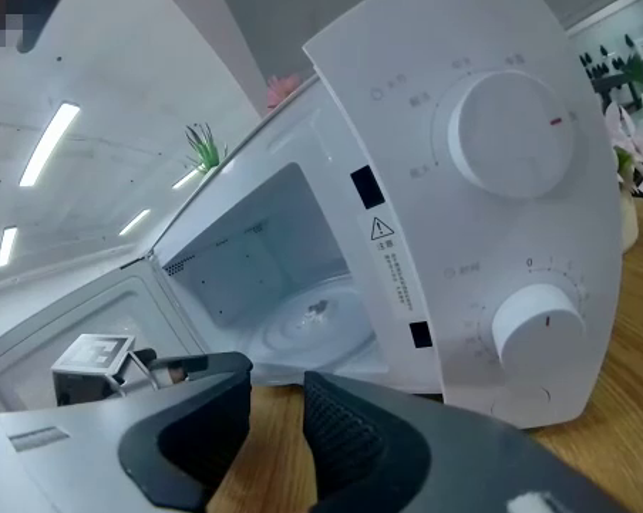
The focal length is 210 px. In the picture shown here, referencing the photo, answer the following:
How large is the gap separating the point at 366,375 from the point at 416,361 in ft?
0.162

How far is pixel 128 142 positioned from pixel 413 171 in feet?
13.860

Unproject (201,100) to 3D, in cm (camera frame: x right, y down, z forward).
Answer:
(-177.1, -253.5, 265.0)

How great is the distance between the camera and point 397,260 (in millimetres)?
129

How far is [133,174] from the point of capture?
3039 millimetres

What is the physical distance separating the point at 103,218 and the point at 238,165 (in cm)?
596.3

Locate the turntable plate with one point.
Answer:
(315, 320)

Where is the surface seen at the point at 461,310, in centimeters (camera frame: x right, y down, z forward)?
(6.4, 2.3, 9.0)

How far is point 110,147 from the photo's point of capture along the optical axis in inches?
84.90

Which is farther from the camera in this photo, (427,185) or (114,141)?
(114,141)

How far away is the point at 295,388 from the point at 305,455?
97 mm

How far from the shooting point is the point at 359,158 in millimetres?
115

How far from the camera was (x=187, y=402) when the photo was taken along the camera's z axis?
0.177 feet

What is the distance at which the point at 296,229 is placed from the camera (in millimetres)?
461

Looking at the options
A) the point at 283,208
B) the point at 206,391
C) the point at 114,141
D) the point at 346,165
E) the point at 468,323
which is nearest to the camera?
the point at 206,391

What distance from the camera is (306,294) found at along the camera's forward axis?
0.422m

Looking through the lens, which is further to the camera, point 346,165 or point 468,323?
point 346,165

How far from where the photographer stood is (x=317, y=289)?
16.71 inches

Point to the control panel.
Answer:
(491, 192)
